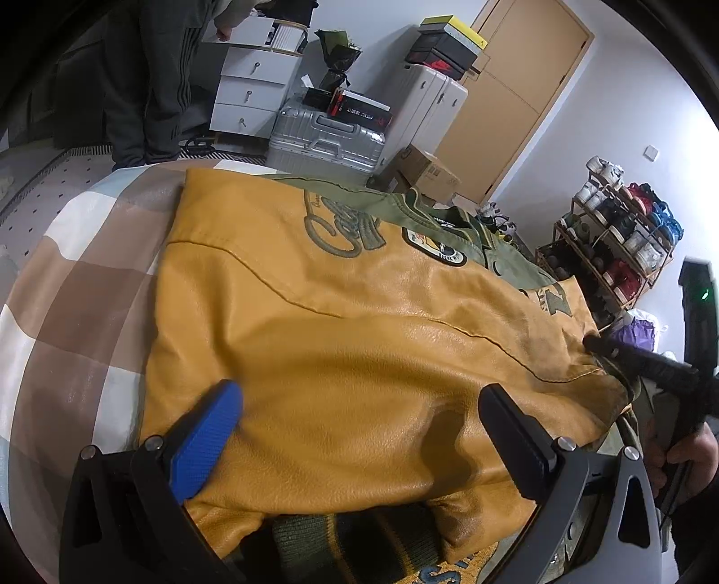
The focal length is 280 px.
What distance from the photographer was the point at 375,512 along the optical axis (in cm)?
9.4

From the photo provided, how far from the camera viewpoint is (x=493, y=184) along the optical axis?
176.6cm

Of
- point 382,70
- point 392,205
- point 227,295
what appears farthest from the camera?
point 382,70

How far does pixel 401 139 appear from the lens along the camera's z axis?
3.729 feet

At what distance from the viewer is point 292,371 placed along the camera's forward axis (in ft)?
0.353

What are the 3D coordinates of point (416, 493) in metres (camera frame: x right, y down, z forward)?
(0.022, 0.071, 0.087)

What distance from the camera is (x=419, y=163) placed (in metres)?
1.036

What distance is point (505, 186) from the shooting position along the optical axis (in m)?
1.773

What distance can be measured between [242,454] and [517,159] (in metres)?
2.243

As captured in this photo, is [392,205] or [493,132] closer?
[392,205]

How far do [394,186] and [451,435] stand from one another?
1217 mm

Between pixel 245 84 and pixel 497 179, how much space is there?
1759mm

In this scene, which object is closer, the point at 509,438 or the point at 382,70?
the point at 509,438

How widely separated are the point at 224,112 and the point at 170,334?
54.33 inches

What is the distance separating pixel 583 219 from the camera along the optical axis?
1.068 metres

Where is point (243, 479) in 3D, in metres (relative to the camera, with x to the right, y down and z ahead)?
(-0.040, 0.059, 0.076)

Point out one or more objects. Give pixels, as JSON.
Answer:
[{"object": "checked bedspread", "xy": [81, 288]}, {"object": "varsity jacket", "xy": [342, 324]}]

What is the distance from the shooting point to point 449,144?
1.543 metres
